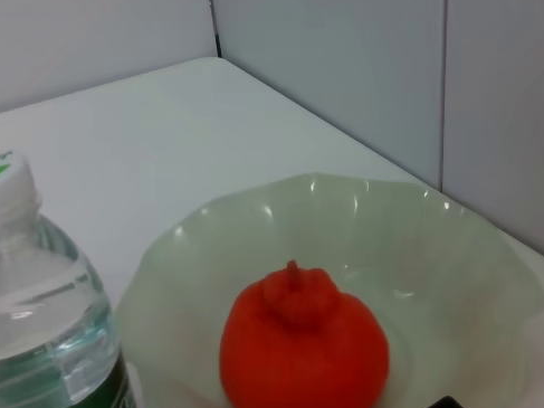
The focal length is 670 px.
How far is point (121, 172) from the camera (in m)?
0.591
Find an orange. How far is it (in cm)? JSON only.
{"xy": [303, 349], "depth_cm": 32.4}
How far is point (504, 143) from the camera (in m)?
0.447
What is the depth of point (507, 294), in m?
0.357
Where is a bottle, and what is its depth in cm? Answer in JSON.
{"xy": [21, 315], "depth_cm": 25.3}
